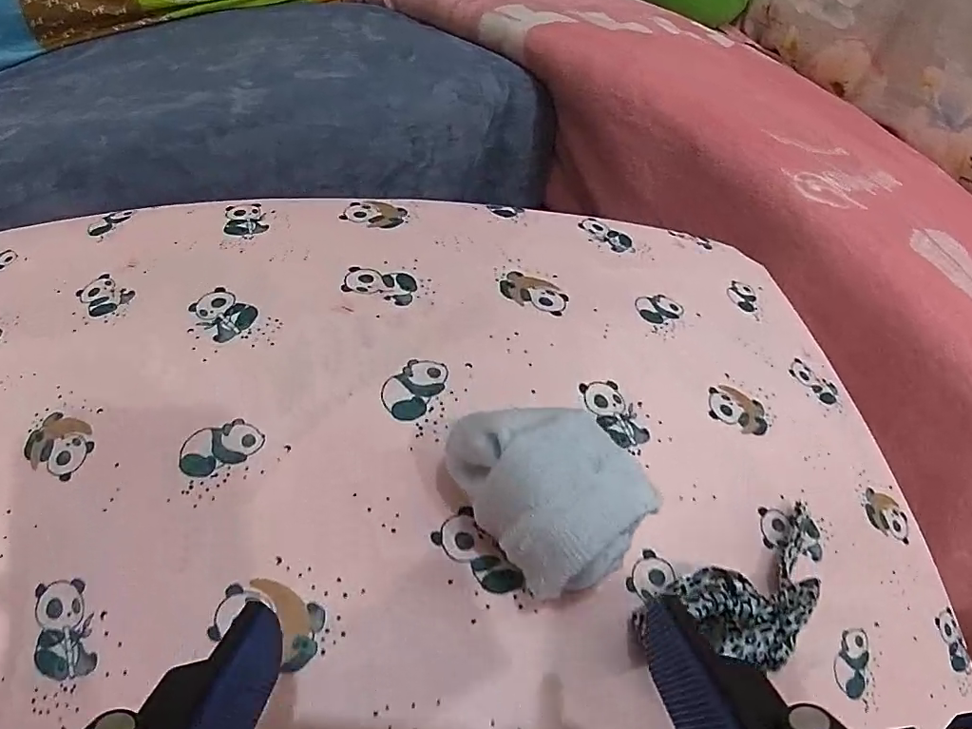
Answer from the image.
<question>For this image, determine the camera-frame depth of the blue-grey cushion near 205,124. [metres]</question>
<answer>0.377m</answer>
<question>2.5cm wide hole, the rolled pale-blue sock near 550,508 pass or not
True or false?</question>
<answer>false</answer>
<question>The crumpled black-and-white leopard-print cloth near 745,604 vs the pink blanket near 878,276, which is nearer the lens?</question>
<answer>the crumpled black-and-white leopard-print cloth</answer>
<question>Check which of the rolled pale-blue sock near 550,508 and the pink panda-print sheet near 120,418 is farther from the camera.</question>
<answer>the pink panda-print sheet</answer>
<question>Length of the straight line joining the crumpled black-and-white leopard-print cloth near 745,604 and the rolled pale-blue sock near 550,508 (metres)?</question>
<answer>0.080m</answer>
